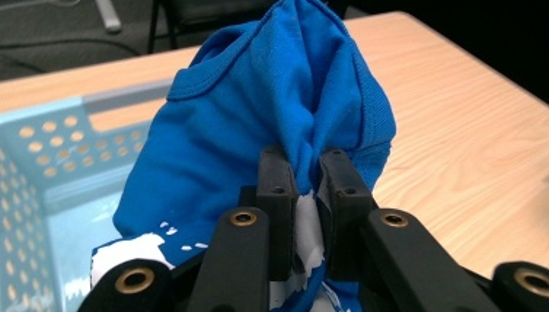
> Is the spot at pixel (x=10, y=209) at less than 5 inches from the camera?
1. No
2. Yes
1.
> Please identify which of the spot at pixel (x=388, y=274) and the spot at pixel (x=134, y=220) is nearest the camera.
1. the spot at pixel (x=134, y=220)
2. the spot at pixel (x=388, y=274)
2.
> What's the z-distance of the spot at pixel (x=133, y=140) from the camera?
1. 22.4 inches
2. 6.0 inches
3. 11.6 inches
3.
